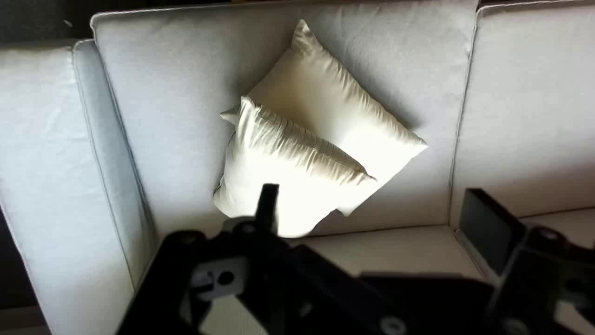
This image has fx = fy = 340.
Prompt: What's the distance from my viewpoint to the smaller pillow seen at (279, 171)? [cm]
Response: 60.2 cm.

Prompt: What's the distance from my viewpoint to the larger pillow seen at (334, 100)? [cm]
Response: 70.8 cm.

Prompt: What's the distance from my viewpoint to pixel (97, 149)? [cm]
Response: 73.2 cm.

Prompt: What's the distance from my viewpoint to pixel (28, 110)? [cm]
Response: 69.0 cm.

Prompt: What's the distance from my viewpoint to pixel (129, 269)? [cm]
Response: 81.9 cm.

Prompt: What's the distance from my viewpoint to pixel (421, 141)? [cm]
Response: 83.0 cm.

